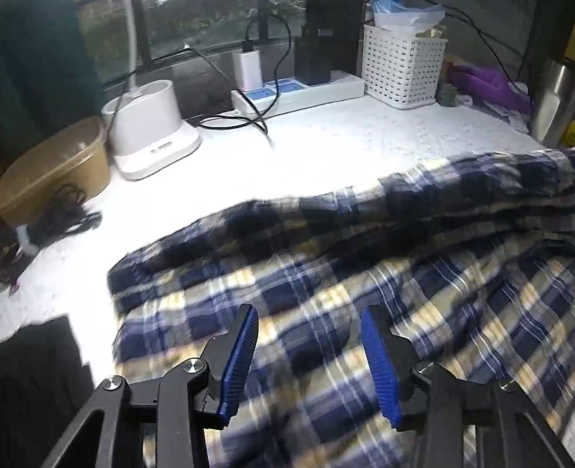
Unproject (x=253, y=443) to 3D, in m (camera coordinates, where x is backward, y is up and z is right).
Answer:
(-0.108, -0.099, -0.019)

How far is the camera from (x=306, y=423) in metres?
0.117

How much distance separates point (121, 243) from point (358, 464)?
23.5 centimetres

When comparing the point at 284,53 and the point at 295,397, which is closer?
the point at 295,397

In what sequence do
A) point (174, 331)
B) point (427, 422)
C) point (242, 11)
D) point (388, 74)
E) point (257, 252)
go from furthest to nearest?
point (388, 74) > point (242, 11) > point (257, 252) > point (174, 331) > point (427, 422)

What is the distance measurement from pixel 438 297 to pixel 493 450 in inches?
4.72

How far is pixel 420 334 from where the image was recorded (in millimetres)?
142

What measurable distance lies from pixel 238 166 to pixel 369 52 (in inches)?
10.49

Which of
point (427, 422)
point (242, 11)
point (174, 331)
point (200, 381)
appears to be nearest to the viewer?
point (427, 422)

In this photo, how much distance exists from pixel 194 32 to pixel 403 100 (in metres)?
0.300

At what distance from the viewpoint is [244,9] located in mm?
293

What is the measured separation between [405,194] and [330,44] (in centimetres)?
28.3

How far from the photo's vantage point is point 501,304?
14.9 cm

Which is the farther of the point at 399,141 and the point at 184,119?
the point at 184,119

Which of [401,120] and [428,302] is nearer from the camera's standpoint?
[428,302]

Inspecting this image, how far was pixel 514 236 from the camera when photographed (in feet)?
0.543

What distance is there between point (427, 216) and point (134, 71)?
0.334 m

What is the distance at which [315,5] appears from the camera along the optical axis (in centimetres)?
32.7

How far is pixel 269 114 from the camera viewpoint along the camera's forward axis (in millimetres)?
338

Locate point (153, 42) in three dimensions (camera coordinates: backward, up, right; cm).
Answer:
(-26.8, 24.0, -17.4)

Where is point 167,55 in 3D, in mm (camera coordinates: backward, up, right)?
(-286, 226, -158)

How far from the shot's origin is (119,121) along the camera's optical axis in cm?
25.5

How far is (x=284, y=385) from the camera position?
0.129 meters
